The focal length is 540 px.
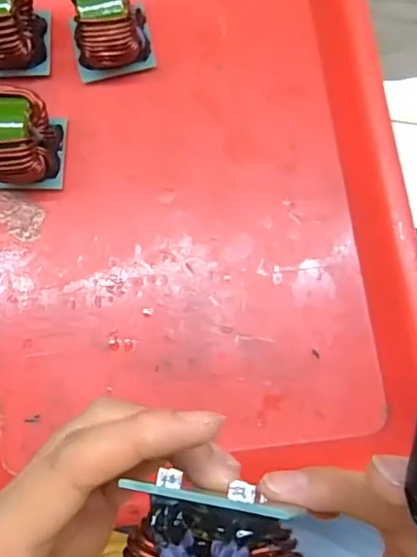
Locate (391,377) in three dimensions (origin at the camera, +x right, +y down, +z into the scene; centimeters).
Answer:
(9.3, 5.0, 28.2)

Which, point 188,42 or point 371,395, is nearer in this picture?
point 371,395

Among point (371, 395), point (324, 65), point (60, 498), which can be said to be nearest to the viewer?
point (60, 498)

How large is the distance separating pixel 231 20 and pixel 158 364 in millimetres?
213

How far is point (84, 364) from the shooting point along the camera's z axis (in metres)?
0.298

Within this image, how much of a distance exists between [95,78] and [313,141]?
0.452 feet

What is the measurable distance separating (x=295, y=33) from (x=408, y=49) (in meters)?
0.071

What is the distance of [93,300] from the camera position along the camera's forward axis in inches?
12.05

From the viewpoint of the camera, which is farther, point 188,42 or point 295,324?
point 188,42

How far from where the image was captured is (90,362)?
11.74 inches

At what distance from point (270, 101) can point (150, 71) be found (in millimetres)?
76

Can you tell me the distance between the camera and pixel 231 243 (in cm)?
31.2

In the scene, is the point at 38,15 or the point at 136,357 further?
the point at 38,15

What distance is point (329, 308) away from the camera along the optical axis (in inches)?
11.90

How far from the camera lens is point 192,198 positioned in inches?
12.45

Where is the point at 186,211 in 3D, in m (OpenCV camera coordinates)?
(-0.013, -0.039, 0.315)

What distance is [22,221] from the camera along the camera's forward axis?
0.314 m

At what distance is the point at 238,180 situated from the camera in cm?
31.9

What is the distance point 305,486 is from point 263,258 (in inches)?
6.57

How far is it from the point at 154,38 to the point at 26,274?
0.165 meters

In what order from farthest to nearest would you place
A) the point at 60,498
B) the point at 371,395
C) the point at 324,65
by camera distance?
the point at 324,65 → the point at 371,395 → the point at 60,498

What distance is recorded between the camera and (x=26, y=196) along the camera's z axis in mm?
316

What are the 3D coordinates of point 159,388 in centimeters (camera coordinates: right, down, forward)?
(-2.7, 6.0, 29.7)
